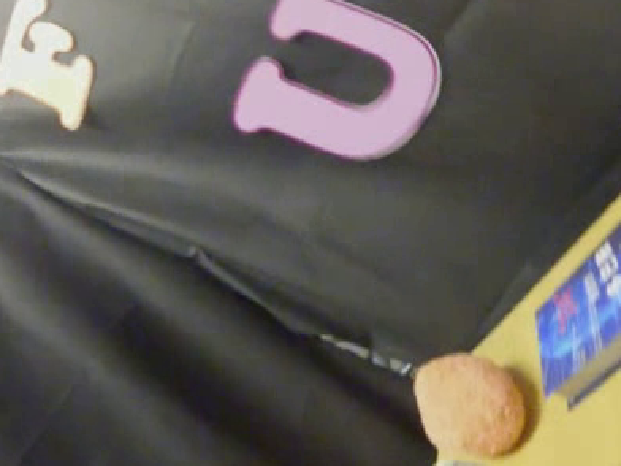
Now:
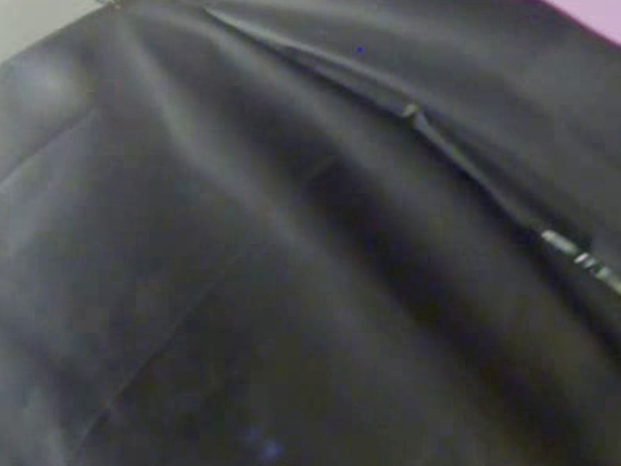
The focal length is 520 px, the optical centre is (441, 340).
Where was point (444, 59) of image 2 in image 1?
[207, 199]
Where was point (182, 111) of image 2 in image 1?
[8, 271]
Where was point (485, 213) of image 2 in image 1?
[263, 328]
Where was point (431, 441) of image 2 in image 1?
out of view
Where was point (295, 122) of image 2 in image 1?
[98, 272]
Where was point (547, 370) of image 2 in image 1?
[342, 453]
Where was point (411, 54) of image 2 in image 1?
[181, 199]
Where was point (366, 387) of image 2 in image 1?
out of view
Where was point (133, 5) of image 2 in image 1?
out of view
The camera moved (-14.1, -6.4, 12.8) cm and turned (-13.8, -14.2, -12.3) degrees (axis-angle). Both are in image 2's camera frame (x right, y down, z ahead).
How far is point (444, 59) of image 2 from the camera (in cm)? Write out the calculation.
Same point in image 1: (207, 199)
Lens distortion: too large to triangulate
Estimated depth ≈ 76.0 cm
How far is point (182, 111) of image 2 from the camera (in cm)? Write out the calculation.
Same point in image 1: (8, 271)
Lens distortion: too large to triangulate
Estimated depth ≈ 73.4 cm
